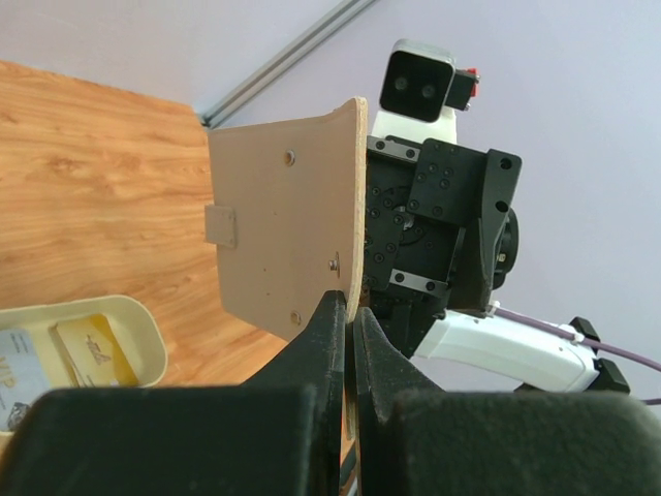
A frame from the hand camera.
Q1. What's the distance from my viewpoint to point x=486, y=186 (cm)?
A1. 25.2

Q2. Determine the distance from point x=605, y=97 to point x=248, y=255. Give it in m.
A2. 0.765

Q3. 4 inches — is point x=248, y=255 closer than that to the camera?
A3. no

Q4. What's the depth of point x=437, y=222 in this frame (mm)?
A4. 275

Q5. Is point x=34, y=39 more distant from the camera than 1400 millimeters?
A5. no

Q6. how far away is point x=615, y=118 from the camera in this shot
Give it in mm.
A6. 722

